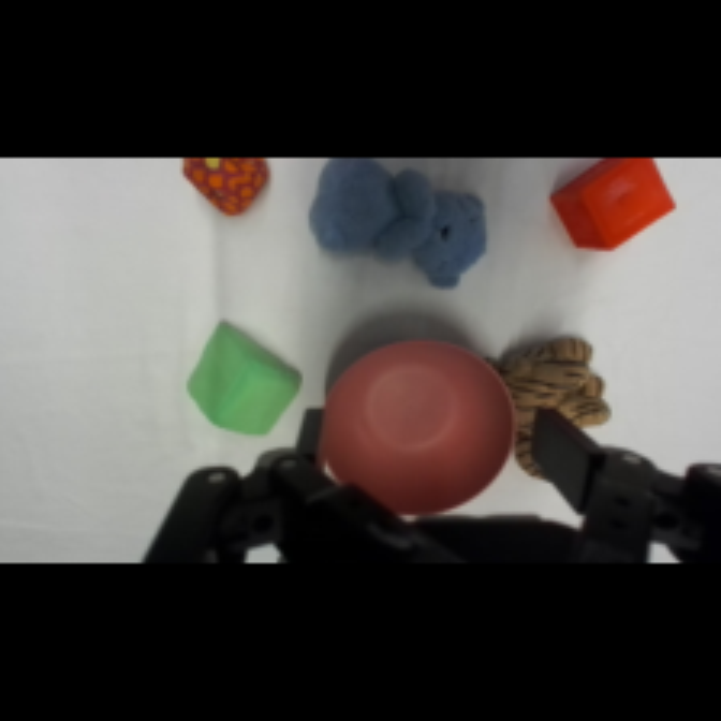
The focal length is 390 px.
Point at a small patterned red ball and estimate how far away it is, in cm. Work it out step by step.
Position in the image: (226, 181)
Edge pixels: (194, 186), (262, 186)
Size in the image = 262 - 194 = 68 px
Real size ≈ 5.2 cm
Depth = focal length · real size / size in the image = 390 · 5.2 / 68 = 29.8 cm
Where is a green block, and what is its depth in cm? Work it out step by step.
Position in the image: (243, 378)
Edge pixels: (199, 356), (280, 414)
Size in the image = √((280 - 199)² + (414 - 356)²) = 100 px
Real size ≈ 9.8 cm
Depth = focal length · real size / size in the image = 390 · 9.8 / 100 = 38.2 cm
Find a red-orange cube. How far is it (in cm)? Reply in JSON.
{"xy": [613, 201], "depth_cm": 30.4}
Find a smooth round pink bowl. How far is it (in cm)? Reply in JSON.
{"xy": [416, 426], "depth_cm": 41.0}
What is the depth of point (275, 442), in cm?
42.3
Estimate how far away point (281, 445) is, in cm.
42.4
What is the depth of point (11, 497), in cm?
44.5
